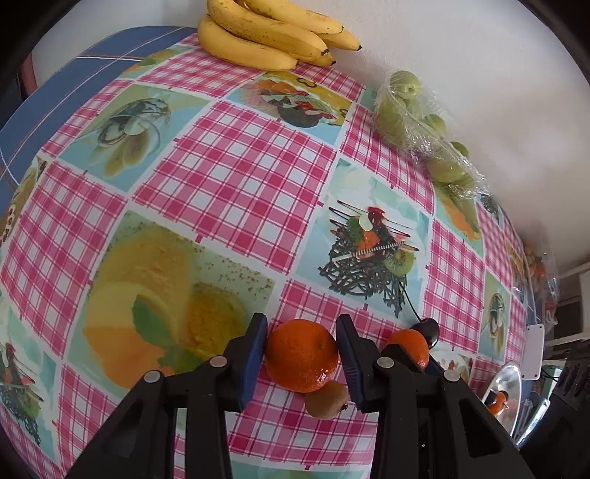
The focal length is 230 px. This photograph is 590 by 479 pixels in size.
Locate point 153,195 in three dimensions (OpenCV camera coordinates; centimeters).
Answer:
(-9.8, -4.3, 12.5)

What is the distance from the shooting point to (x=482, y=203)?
28.6 centimetres

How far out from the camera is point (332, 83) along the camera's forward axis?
232 mm

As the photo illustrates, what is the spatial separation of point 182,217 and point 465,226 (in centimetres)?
30.5

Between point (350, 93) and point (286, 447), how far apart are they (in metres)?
0.374

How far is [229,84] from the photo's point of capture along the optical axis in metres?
0.172

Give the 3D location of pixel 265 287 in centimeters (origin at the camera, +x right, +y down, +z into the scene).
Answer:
(-2.1, 1.7, 13.5)

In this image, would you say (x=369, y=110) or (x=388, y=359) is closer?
(x=388, y=359)

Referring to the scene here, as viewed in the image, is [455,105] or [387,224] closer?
[387,224]

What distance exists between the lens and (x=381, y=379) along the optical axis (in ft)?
0.226

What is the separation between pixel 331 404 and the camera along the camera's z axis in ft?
0.351

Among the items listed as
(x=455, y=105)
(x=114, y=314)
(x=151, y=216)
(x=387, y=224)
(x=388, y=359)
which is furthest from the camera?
(x=455, y=105)

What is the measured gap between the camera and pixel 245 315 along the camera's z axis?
0.127 meters

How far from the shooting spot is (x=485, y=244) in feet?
0.802

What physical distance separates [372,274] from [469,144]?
1.082 ft

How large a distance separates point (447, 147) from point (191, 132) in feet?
0.792

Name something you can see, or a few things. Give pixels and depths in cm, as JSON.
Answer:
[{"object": "mandarin", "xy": [301, 355], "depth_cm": 9.7}, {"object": "small brown kiwi", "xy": [326, 400], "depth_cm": 10.7}]

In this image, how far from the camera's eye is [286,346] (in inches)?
3.87
